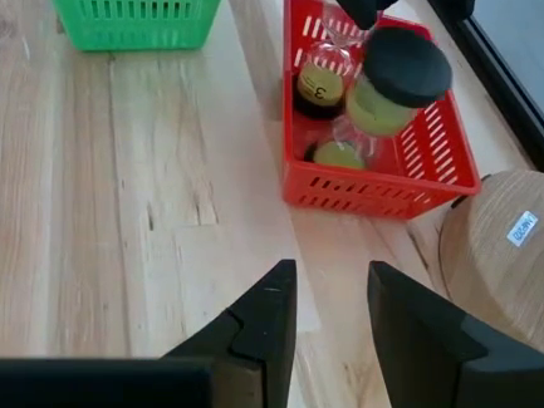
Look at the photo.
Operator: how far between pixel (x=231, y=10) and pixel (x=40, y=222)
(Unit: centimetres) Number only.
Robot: 24
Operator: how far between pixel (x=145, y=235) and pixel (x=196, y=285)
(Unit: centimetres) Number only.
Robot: 4
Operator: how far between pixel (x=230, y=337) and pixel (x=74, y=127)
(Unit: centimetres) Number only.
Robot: 23
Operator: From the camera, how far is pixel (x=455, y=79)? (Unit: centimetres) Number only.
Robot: 37
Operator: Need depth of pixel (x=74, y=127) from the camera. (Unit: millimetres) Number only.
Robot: 254
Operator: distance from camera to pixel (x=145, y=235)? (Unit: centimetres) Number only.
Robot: 23
